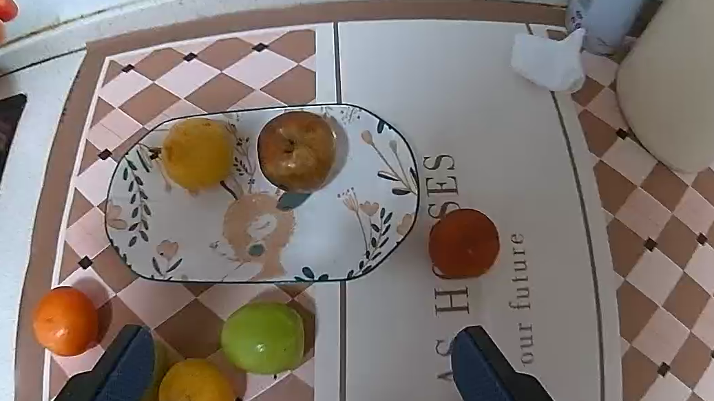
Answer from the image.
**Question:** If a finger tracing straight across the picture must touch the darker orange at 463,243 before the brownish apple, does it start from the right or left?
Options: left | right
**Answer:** right

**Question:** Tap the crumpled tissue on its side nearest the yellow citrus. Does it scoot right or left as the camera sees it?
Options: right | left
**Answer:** right

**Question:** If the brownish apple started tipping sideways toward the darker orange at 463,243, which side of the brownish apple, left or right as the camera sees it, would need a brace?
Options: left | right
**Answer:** right

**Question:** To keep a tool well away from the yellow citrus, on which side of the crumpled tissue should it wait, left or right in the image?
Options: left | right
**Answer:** right

